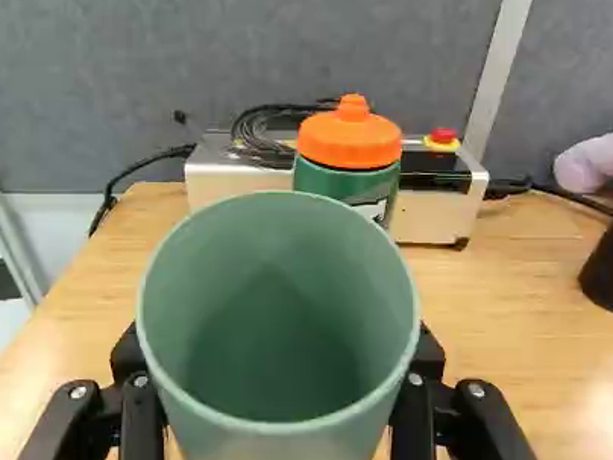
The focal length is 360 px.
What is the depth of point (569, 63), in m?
0.544
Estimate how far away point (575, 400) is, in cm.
29.3
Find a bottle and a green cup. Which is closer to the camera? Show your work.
Bottle: at (349, 146), depth ≈ 22.0 cm
Green cup: at (278, 316), depth ≈ 15.7 cm
Compare the depths: 15.7 < 22.0
Closer to the camera: green cup
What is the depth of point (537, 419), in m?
0.281
